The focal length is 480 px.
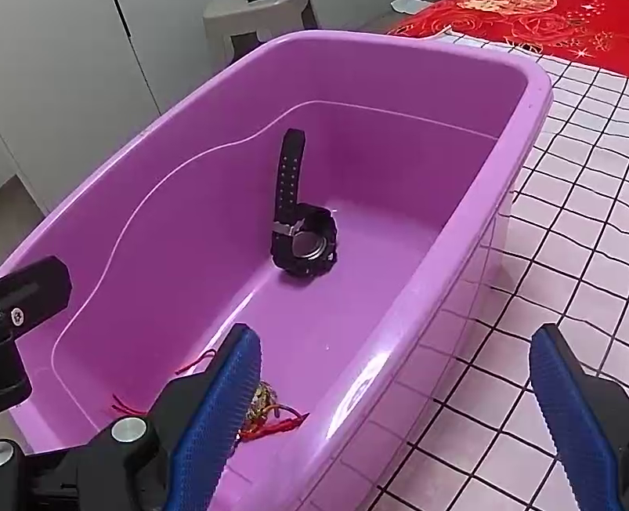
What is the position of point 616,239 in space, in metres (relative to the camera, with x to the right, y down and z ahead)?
(0.282, -0.012, 0.390)

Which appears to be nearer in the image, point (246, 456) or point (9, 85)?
point (246, 456)

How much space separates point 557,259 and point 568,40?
497 millimetres

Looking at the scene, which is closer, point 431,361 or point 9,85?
point 431,361

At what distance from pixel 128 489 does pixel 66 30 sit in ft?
4.979

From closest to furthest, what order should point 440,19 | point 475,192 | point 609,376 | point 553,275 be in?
1. point 475,192
2. point 609,376
3. point 553,275
4. point 440,19

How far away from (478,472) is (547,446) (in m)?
0.054

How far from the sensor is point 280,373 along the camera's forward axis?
39.5 centimetres

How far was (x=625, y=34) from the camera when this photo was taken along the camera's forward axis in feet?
2.155

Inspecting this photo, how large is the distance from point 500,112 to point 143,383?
359 mm

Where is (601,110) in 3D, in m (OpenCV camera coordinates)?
(0.367, -0.186, 0.521)

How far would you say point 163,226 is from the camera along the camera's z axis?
369mm

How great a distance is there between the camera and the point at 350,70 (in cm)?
38.7

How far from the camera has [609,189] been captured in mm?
431

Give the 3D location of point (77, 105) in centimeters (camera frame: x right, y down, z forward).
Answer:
(-77.0, -45.2, 134.9)

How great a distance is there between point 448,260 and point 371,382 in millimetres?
63

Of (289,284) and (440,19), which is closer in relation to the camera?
(289,284)

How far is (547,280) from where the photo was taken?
384mm

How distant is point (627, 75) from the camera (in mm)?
568

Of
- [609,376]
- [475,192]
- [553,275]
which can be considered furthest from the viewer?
[553,275]

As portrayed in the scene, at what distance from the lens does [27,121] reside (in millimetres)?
1253

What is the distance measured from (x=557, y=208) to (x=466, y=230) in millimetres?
286

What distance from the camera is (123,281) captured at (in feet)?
1.156
